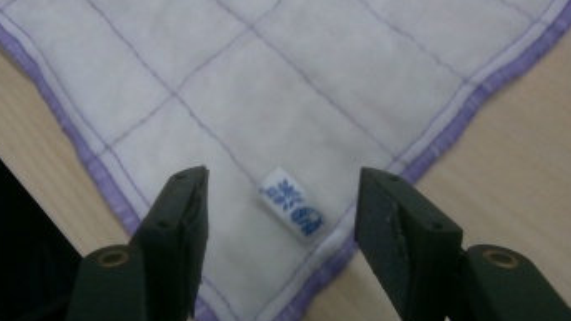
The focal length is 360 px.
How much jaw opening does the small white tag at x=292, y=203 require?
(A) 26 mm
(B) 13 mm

(B)

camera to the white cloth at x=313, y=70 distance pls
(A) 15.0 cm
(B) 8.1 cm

(A)

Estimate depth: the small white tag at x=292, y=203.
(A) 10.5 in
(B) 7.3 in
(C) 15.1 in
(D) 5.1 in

(D)

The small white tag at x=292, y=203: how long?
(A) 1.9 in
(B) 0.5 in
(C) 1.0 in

(C)

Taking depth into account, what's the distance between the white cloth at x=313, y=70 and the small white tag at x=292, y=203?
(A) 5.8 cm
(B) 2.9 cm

(A)

